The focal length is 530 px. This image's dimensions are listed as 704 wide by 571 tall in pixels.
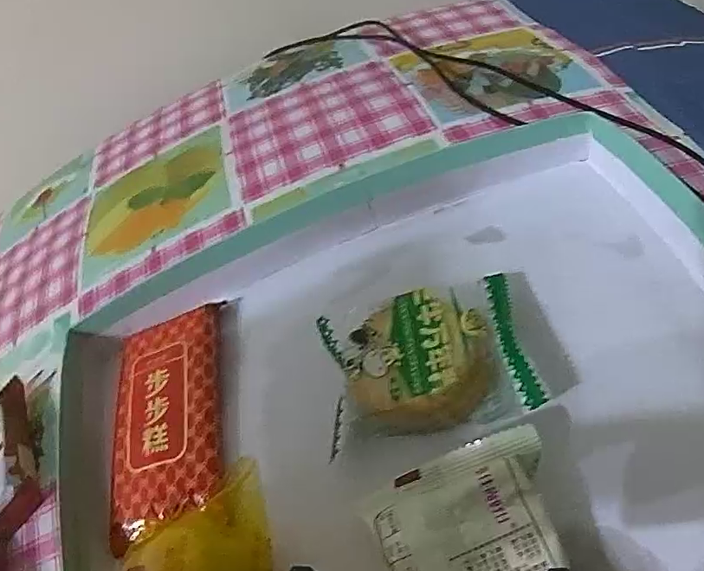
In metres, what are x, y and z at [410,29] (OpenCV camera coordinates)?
(0.042, -0.226, 0.425)

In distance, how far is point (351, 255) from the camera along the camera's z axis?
0.260m

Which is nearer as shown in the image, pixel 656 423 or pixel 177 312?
pixel 656 423

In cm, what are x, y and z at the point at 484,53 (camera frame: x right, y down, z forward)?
(9.0, -18.1, 37.0)

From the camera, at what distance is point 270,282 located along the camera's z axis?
0.264m

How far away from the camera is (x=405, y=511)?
155mm

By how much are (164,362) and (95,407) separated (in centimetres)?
4.6

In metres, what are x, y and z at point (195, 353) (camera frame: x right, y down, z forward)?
(-0.071, 0.028, 0.235)

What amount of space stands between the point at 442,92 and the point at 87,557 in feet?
1.090

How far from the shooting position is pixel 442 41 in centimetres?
39.8

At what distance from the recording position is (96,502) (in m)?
0.205

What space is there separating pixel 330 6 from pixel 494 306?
0.380 metres

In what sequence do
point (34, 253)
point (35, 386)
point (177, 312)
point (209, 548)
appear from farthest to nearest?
1. point (34, 253)
2. point (35, 386)
3. point (177, 312)
4. point (209, 548)

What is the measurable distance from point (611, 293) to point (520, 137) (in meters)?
0.095

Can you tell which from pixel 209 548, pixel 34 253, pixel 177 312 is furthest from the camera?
pixel 34 253

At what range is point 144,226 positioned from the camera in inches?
13.40

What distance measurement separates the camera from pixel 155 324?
26.4 centimetres

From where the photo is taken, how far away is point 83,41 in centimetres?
40.7

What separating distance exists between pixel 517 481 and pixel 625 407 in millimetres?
58

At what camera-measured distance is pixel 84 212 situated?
0.387 meters

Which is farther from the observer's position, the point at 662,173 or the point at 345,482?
the point at 662,173

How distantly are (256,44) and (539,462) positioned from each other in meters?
0.443

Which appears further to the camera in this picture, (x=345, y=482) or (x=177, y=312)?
(x=177, y=312)
